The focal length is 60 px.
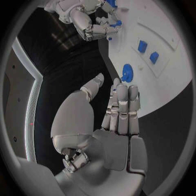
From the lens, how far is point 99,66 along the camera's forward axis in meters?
0.97

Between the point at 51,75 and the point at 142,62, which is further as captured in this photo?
the point at 51,75

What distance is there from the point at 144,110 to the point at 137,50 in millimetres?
158

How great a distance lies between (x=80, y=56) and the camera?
3.833 ft

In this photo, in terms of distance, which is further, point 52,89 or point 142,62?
point 52,89

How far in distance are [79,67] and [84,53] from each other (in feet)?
1.45

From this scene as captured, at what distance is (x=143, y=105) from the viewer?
0.497 feet

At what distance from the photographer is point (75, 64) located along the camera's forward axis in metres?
1.10

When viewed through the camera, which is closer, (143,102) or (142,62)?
(142,62)

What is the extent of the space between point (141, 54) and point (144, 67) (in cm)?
3.0

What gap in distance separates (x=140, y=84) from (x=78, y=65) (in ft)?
3.91

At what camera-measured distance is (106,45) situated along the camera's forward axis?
1.131 ft

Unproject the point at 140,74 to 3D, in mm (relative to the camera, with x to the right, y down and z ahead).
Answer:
(130, -60, 135)

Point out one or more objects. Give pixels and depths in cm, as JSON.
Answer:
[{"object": "blue gear", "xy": [128, 73], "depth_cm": 18.1}]

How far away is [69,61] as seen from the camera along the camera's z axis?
3.903 ft

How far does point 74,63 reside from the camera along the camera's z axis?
3.667 ft

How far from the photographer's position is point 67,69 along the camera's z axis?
1089 mm

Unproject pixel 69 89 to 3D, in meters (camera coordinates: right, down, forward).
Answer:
(-0.489, -0.114, 0.861)
